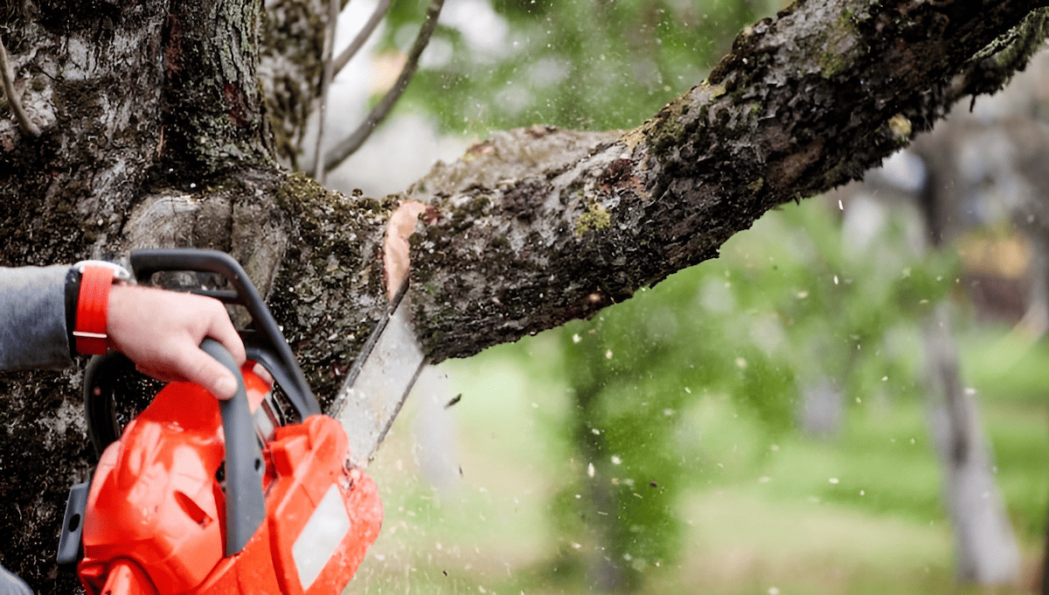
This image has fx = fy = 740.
**distance camera the red wristband @ (93, 310)
Report lengths in centimeters. Leave out the unit.**
53.7

**Calculate the distance from the red wristband @ (93, 310) to the spot at (712, 131). Report lengths in centimeters. Leave out the unit.**
54.7

**Looking at this photo, what's the depth of the spot at (112, 101) (centimeters)? Leave out the unit.**
75.7

**Where along the depth axis is the spot at (594, 192), counting from the camera (centimeters)? Leave out the unit.**
75.5

